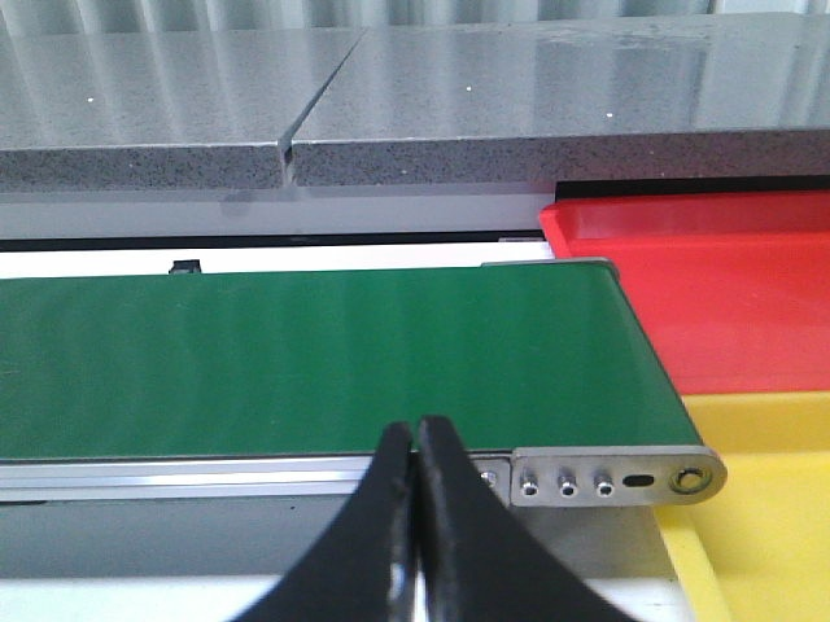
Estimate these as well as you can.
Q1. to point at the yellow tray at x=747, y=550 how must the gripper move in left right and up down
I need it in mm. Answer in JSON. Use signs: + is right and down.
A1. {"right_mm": 145, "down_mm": 135}

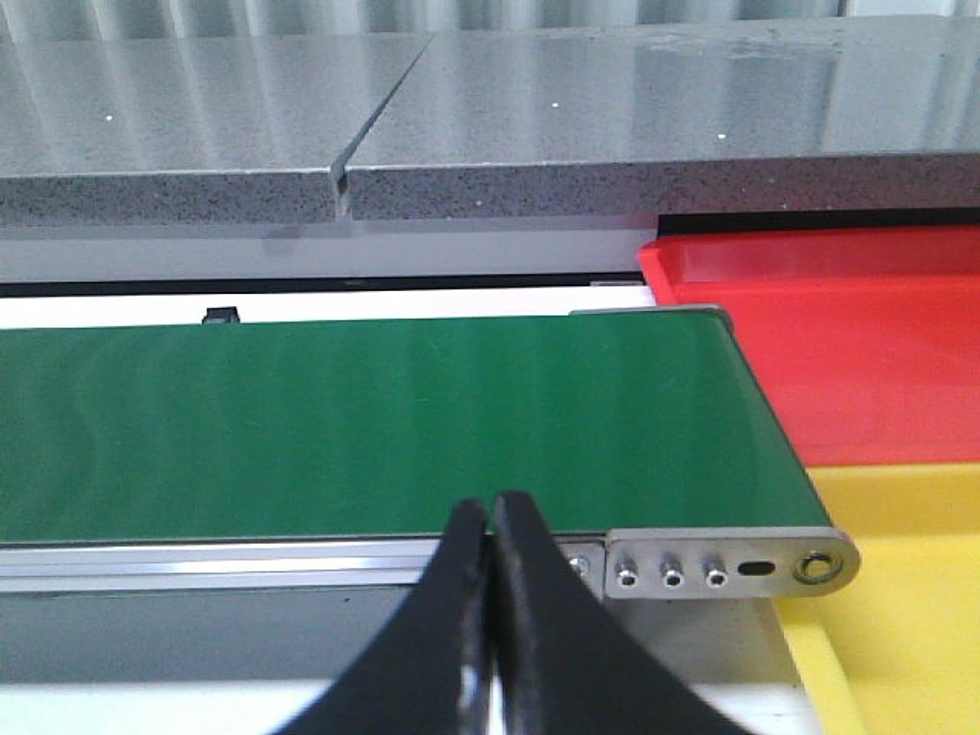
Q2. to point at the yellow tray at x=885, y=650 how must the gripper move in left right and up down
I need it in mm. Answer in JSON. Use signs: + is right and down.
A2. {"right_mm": 146, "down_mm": 135}

